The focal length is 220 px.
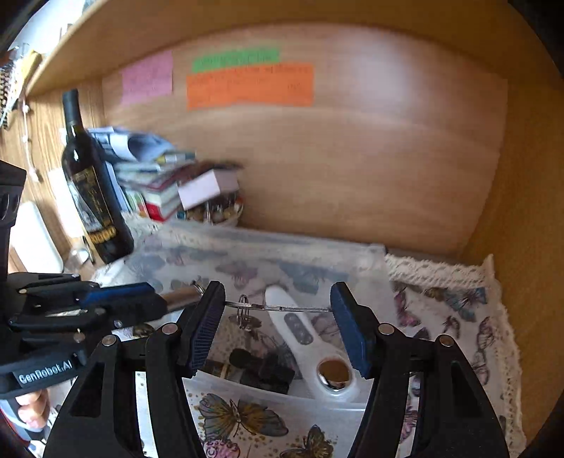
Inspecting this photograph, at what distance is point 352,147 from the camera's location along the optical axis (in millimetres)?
277

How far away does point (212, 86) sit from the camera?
0.889 ft

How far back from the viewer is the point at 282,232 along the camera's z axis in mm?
387

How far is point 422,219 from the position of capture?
299 mm

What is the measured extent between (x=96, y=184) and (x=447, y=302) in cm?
51.8

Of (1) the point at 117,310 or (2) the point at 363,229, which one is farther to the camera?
(2) the point at 363,229

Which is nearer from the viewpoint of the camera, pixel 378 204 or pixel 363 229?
pixel 378 204

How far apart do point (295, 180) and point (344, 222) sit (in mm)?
106

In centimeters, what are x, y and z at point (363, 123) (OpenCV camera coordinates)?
(11.8, -15.0, 25.3)

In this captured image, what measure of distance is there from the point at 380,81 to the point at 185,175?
302 millimetres

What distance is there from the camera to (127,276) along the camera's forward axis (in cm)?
25.6

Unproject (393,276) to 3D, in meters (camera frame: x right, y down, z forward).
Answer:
(0.161, 0.059, 0.267)

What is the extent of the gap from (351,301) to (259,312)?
15.5 cm

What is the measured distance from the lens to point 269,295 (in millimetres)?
233

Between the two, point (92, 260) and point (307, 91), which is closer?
point (307, 91)

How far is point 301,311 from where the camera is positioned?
0.210 m

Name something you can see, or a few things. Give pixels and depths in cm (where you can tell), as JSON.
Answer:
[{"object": "flashlight", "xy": [181, 296]}, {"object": "butterfly-print cloth", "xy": [458, 316]}, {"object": "dark wine bottle", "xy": [93, 197], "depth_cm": 22.7}, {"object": "box", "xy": [373, 267]}]

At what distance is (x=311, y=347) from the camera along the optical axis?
0.169 m
